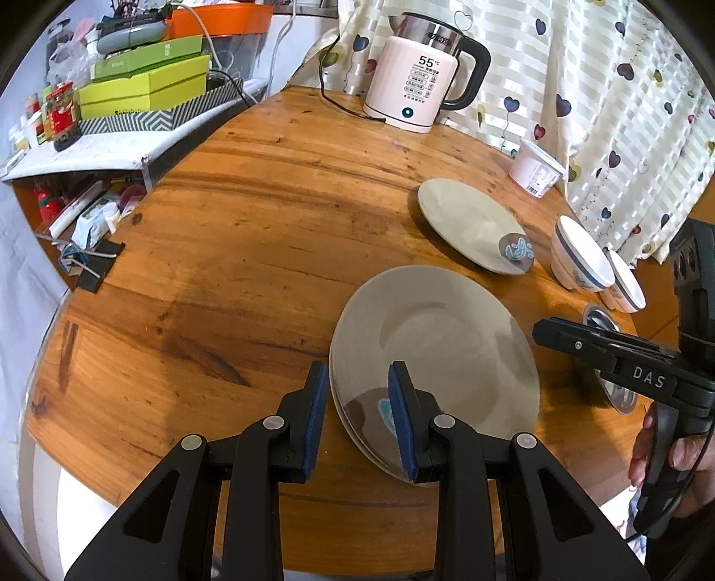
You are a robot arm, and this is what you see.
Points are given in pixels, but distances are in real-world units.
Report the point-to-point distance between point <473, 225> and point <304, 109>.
About 0.354 metres.

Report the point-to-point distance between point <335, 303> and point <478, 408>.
About 0.116 metres.

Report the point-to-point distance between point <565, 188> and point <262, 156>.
About 0.758 metres.

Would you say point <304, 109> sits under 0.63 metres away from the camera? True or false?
True.

